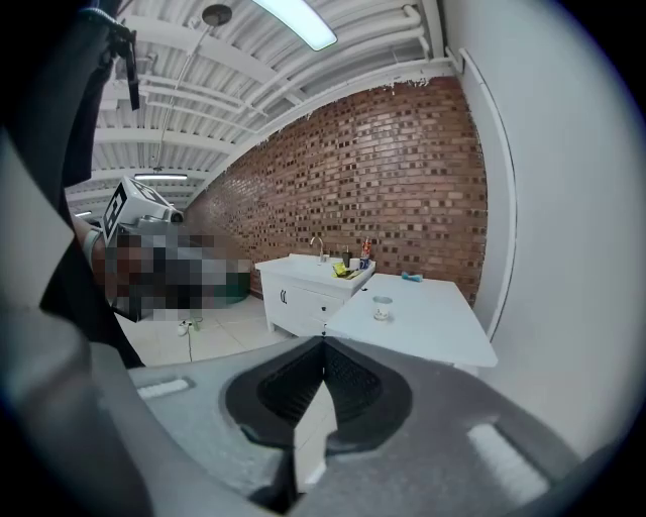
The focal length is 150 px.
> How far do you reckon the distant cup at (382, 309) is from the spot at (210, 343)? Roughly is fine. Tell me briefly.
Roughly 1.7 meters in a straight line.
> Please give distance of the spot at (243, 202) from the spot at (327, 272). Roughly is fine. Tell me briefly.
Roughly 2.0 meters in a straight line.
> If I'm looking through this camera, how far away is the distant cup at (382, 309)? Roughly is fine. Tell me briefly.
About 0.6 meters from the camera.
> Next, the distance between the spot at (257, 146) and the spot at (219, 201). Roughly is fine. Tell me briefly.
Looks like 1.7 meters.
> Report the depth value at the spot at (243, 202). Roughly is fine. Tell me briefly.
About 2.3 meters.
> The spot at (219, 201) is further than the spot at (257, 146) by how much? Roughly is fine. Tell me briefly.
About 0.9 meters.
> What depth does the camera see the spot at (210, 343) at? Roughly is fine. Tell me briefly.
The camera is 1.3 meters from the spot at (210, 343).
